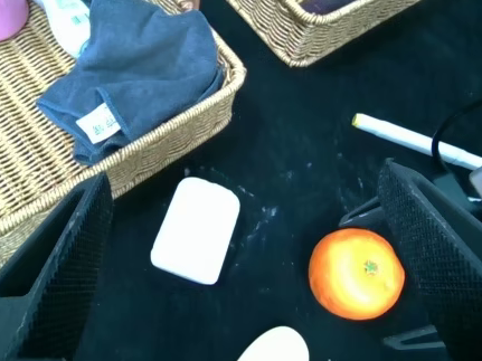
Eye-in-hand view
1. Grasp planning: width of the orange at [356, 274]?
Something like 76 mm.
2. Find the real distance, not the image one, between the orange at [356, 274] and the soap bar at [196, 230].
Roughly 132 mm.
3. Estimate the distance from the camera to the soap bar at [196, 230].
Roughly 306 mm from the viewpoint.
